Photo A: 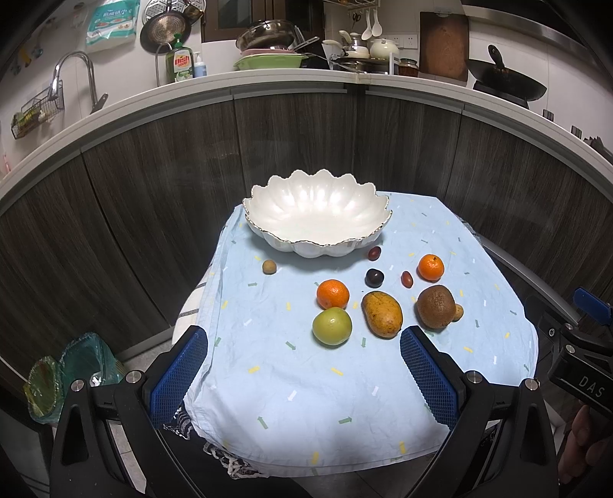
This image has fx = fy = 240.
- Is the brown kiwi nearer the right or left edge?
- Right
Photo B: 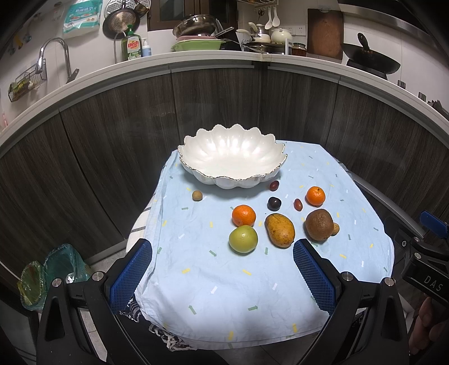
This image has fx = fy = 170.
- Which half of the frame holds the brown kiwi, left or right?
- Right
